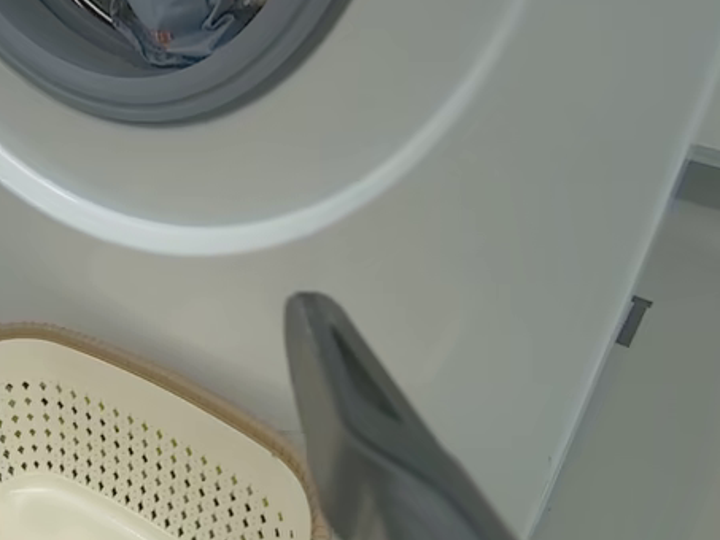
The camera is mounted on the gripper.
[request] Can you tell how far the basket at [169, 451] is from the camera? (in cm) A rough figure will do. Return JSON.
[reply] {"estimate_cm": 52}
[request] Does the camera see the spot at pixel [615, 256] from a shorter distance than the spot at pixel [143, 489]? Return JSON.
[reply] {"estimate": true}
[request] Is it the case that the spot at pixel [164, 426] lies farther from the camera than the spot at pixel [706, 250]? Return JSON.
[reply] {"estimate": false}
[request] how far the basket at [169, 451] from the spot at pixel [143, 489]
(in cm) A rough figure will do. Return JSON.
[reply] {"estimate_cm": 5}
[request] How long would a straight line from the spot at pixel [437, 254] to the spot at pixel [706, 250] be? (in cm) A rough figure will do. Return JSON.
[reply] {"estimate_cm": 67}
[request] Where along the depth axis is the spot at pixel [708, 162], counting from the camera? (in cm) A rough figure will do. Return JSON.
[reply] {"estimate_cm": 99}
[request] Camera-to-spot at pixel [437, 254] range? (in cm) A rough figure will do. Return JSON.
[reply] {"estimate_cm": 38}
